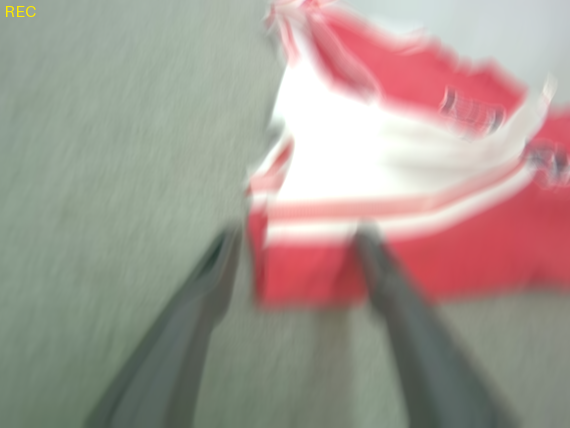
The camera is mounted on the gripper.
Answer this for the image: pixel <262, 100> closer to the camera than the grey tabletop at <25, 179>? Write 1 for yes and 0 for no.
0
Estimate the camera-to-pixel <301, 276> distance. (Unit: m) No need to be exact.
0.10 metres
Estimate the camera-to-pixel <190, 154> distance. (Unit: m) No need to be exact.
0.12 metres
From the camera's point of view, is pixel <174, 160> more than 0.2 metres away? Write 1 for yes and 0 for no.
0
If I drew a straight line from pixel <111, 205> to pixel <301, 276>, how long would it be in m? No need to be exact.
0.07 metres
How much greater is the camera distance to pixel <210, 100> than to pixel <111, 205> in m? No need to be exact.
0.04 metres
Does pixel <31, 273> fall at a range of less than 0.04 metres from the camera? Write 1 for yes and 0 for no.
0
